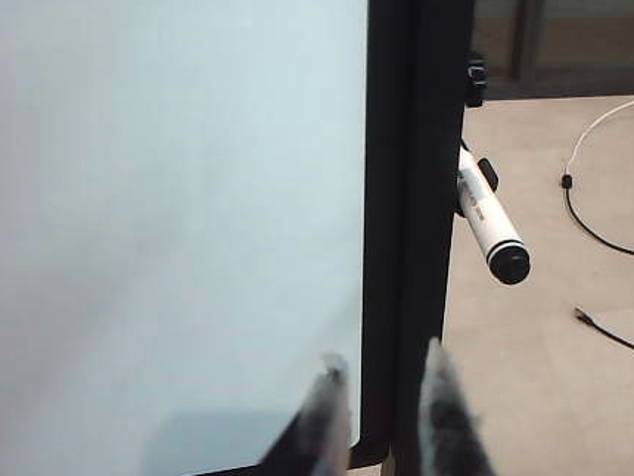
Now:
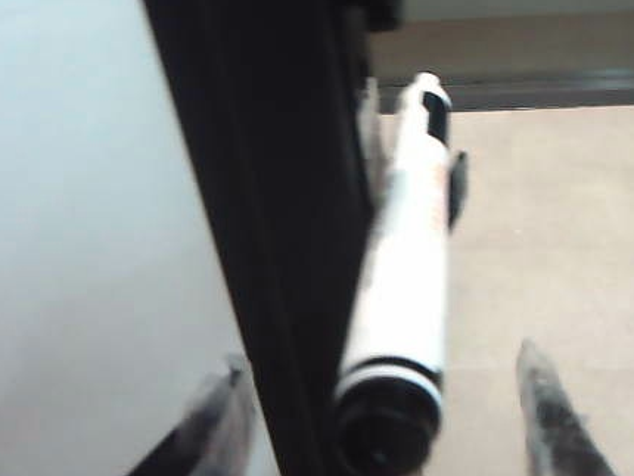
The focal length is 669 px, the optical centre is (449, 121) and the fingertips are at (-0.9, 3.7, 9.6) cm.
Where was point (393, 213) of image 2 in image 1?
[475, 189]
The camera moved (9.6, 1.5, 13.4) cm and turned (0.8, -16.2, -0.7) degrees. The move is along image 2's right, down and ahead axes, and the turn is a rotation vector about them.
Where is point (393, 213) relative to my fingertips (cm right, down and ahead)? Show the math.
Same point in image 1: (475, 189)
Lens distortion: small
With the camera's turn undone = (475, 189) rotated by (-0.8, 16.2, 0.7) degrees = (671, 204)
Disparity in x = 671 − 393 = 278 px
Pixels from centre = 671 − 449 = 222 px
Depth = (focal length × move right − pixels from centre × move ahead) / disparity = (669 × 9.6 − 222 × 13.4) / 278 = (6422.4 − 2974.8) / 278 = 3447.6 / 278 = 12.4 cm
Right of the camera = (x − centre x) × depth / focal length = (393 − 449) × 12.4 / 669 = -1.0 cm
Down from the camera = (y − centre y) × depth / focal length = (213 − 121) × 12.4 / 669 = 1.7 cm
From the fingertips = (right, down, depth) − fingertips = (-1.0, 1.7, 12.4) − (-0.9, 3.7, 9.6) = (-0.1, -2.0, 2.8) cm
Between the fingers? no
